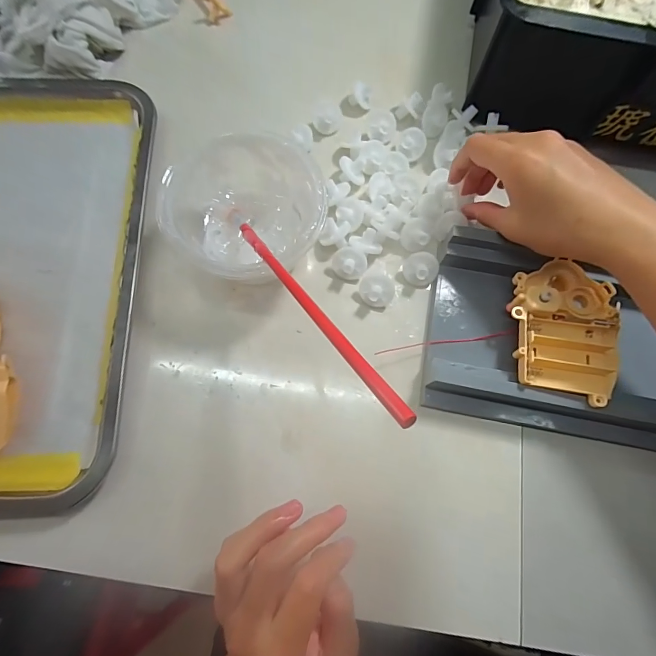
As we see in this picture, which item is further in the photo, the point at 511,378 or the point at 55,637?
the point at 55,637

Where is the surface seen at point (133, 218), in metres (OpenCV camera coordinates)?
(-0.154, -0.087, 0.291)

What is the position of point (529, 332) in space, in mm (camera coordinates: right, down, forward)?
(141, 3, 256)

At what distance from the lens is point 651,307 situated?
0.215 metres

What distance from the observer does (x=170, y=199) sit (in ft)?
0.834

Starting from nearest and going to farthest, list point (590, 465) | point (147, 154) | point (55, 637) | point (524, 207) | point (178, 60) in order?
1. point (524, 207)
2. point (590, 465)
3. point (147, 154)
4. point (178, 60)
5. point (55, 637)

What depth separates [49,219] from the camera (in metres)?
0.311

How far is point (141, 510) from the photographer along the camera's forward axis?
0.253 meters

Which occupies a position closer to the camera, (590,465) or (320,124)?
(590,465)

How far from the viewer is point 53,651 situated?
1.489 ft

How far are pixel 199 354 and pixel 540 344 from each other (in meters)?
0.255

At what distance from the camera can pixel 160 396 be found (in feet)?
0.877

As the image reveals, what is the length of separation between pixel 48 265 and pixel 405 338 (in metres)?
0.294

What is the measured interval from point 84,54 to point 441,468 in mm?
466

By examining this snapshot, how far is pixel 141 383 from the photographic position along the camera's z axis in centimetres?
26.5

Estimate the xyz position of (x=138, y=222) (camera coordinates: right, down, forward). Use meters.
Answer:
(-0.151, -0.084, 0.292)

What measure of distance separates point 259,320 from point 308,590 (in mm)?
183

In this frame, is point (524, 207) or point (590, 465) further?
point (590, 465)

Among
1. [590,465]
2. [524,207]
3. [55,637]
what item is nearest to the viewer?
[524,207]

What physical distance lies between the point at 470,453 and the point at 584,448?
0.087 metres

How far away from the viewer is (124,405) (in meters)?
0.256

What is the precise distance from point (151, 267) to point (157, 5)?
29.1 centimetres

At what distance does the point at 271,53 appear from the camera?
1.250 ft
